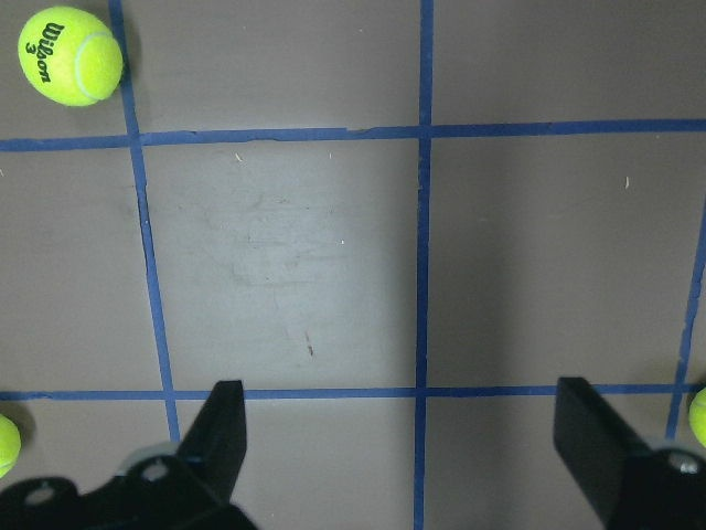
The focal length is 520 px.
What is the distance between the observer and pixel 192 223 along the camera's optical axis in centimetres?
44.6

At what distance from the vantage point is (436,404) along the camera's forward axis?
493 millimetres

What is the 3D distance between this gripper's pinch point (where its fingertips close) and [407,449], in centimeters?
38.0

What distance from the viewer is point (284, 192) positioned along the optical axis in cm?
43.7

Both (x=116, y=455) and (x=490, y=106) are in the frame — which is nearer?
(x=490, y=106)

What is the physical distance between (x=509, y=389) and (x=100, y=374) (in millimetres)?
387

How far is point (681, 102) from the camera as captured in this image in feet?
1.348

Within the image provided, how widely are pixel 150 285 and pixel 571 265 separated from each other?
0.374 m

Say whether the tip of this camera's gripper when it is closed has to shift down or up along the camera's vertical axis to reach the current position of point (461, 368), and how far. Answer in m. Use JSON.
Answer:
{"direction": "down", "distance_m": 0.060}

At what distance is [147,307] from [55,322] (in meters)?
0.089

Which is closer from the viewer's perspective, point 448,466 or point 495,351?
point 495,351

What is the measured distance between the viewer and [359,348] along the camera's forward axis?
1.568 feet

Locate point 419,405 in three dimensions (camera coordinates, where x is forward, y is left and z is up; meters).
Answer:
(0.494, -0.055, -0.136)

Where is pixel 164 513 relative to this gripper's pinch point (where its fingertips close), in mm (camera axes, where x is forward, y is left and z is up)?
(-73, 44, -3)

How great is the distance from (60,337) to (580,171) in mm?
487

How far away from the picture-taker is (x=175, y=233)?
1.473 feet

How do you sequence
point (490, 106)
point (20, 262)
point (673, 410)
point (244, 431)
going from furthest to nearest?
point (673, 410) → point (20, 262) → point (490, 106) → point (244, 431)

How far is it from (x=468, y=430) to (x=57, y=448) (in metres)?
0.408

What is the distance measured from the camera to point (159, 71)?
0.410 metres

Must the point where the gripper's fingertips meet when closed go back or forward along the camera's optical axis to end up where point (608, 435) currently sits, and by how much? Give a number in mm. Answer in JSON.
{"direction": "back", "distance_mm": 47}

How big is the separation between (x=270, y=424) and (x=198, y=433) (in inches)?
16.13

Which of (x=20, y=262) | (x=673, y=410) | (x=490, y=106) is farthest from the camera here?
(x=673, y=410)

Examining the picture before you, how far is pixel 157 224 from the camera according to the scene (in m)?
0.447

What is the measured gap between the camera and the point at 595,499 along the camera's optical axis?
119mm

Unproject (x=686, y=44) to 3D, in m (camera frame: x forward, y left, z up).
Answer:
(0.398, -0.252, 0.169)

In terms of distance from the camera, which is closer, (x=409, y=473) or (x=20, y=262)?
(x=20, y=262)

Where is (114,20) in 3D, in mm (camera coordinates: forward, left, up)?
(400, 193, 189)
